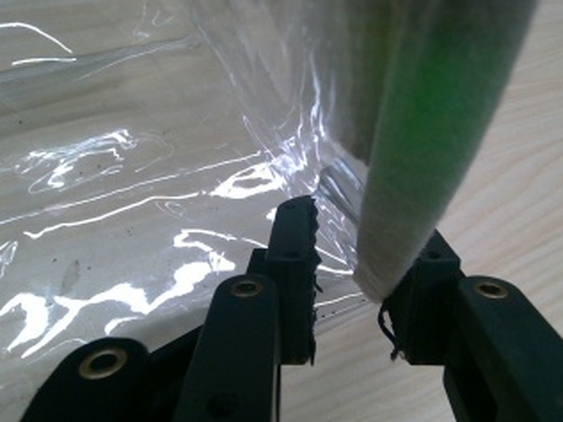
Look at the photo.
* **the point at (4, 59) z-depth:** 9 in
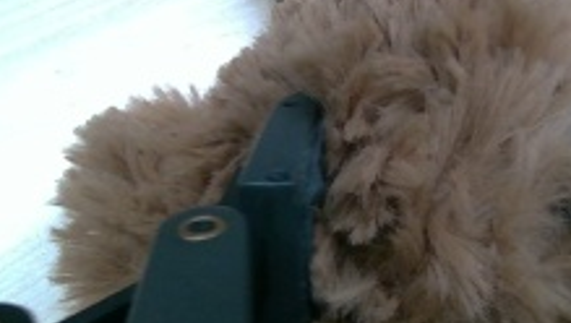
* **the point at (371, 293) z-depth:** 3 in
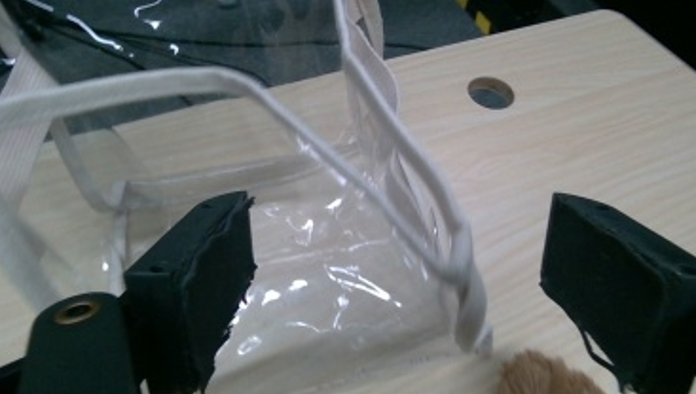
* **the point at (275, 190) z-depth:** 14 in
